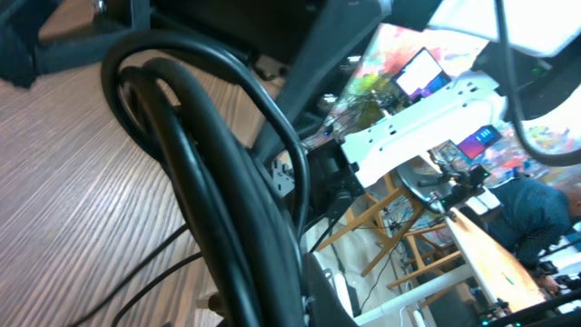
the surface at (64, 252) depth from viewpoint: 25 cm
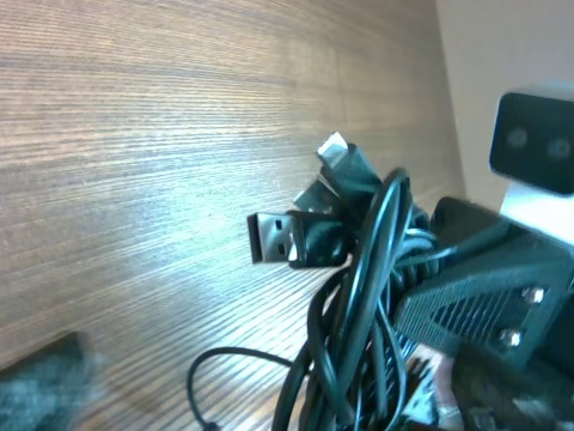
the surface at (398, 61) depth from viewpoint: 62 cm
